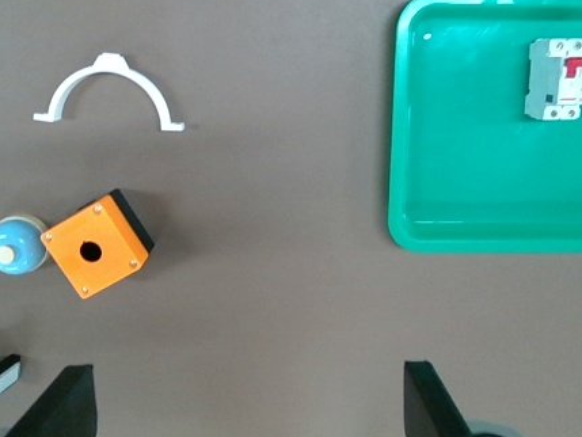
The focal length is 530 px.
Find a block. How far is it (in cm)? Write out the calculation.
Pixel: (101, 243)
Edge pixels: (61, 269), (139, 221)
Span in pixels = √((139 - 61)² + (269 - 221)²) = 92 px
Physical span ≈ 8.9 cm
Distance = focal length · physical span / span in pixels = 530 · 8.9 / 92 = 51.3 cm
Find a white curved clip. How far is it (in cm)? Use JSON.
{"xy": [110, 63], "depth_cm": 52.3}
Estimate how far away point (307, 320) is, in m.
0.602
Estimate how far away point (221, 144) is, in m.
0.556
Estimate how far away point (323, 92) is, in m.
0.545
